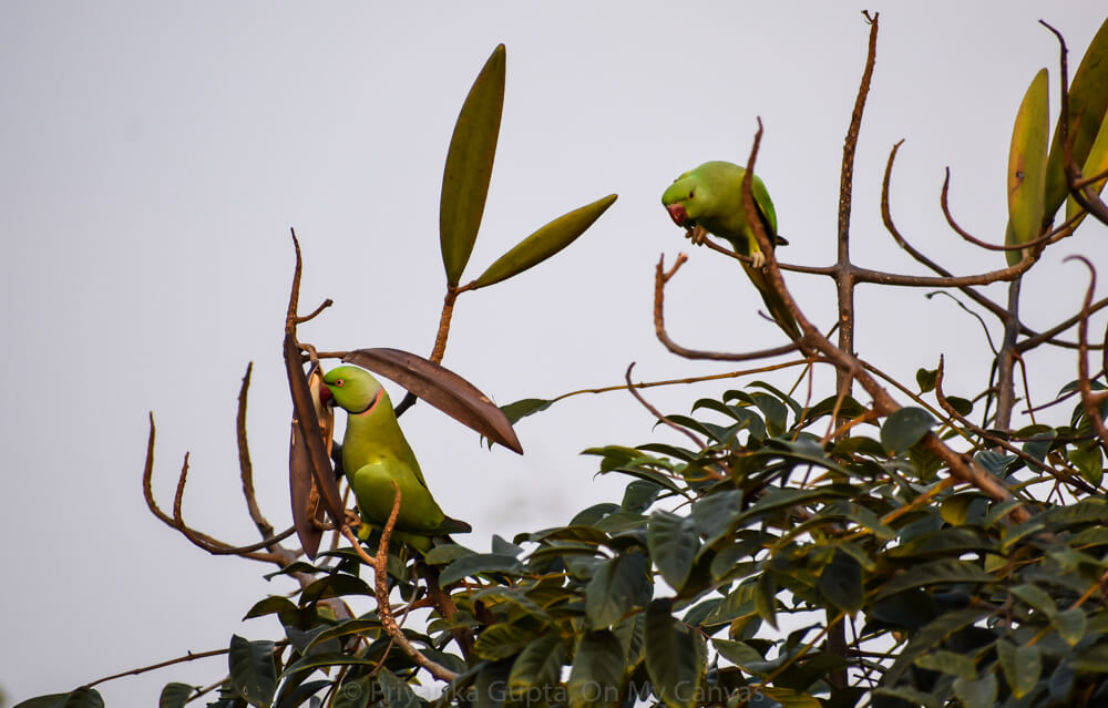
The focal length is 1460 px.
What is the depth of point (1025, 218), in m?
1.185
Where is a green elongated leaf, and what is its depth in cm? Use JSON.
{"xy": [470, 166], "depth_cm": 112.8}
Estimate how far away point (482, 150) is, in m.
1.125
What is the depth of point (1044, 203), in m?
1.205
